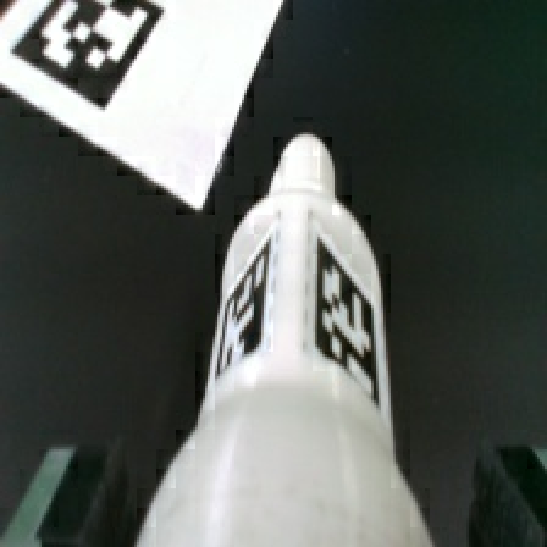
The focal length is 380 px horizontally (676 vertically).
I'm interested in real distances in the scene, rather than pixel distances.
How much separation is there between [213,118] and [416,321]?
9.6 cm

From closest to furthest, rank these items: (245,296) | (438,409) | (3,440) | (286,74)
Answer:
(245,296) < (3,440) < (438,409) < (286,74)

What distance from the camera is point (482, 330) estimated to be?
0.14m

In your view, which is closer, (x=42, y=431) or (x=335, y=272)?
(x=335, y=272)

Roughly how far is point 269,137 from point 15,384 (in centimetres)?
10.6

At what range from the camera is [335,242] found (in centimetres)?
9.2

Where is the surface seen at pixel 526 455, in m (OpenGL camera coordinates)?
(0.049, -0.021, -0.076)

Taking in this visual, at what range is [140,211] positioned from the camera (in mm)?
147

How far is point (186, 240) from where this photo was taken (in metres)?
0.14

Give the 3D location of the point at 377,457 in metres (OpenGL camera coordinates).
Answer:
(0.017, -0.018, -0.064)

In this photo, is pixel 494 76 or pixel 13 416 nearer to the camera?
pixel 13 416

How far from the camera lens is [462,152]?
0.592ft

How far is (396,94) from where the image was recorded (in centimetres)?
19.0

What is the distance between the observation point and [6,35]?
172 millimetres

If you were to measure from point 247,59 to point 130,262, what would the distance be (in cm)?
8.3

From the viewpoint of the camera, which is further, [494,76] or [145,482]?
[494,76]

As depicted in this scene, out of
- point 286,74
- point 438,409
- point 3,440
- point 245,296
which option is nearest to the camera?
point 245,296

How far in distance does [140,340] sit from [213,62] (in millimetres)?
89

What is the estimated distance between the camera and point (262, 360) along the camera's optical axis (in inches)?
2.80

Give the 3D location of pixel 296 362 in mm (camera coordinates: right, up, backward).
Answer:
(4, -10, -71)

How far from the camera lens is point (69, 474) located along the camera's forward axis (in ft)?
0.23

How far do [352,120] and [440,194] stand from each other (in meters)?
0.04

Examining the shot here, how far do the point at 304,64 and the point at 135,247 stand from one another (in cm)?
9.7
